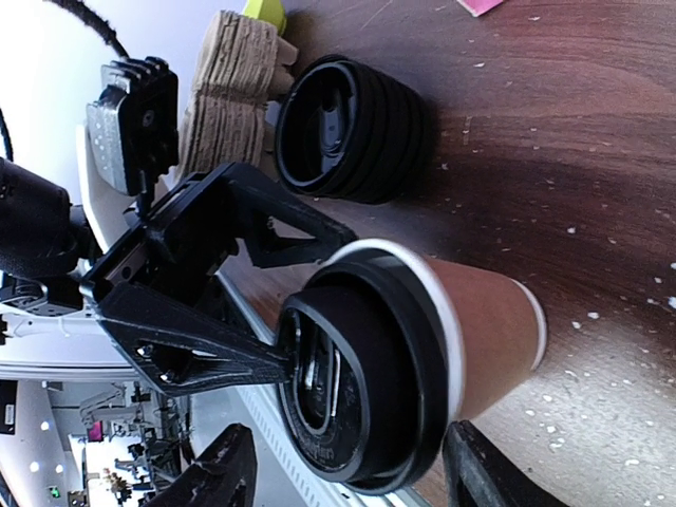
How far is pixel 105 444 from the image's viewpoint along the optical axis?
2896 mm

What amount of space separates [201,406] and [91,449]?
3.653m

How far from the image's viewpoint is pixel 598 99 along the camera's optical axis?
0.439 feet

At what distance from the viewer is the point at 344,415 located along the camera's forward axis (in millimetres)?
106

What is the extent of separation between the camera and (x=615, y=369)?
124 millimetres

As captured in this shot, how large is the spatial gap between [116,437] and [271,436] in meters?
3.987

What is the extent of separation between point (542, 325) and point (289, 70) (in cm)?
39.6

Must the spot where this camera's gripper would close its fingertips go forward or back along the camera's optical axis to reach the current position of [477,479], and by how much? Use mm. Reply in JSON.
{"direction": "back", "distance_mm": 24}

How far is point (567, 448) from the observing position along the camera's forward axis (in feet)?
0.446

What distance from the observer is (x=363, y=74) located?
181mm

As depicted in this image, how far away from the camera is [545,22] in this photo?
152mm

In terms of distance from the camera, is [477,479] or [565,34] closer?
[477,479]

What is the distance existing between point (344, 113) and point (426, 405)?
17.2cm

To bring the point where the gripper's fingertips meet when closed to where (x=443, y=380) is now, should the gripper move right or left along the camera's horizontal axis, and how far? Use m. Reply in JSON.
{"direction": "right", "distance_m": 0.027}

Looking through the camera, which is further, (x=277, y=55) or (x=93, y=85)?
(x=93, y=85)

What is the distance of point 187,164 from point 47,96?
16.24 inches

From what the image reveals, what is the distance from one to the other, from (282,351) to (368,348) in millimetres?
42

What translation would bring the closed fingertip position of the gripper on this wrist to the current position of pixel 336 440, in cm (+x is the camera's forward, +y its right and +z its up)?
(1.8, -0.4, -0.9)

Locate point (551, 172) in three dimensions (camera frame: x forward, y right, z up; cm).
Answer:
(15.7, 10.5, 3.9)

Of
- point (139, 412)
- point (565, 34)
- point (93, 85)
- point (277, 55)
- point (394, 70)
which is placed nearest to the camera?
point (565, 34)

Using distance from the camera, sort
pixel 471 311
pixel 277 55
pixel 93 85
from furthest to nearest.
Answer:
pixel 93 85 → pixel 277 55 → pixel 471 311

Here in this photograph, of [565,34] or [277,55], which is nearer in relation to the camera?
[565,34]

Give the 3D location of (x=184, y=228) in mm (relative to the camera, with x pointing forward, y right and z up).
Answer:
(166, -79, 11)

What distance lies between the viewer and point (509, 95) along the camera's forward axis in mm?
176

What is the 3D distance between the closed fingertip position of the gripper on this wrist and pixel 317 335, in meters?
0.039

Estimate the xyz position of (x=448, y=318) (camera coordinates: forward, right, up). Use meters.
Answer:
(0.102, 0.031, -0.020)

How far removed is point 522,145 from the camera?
17.1cm
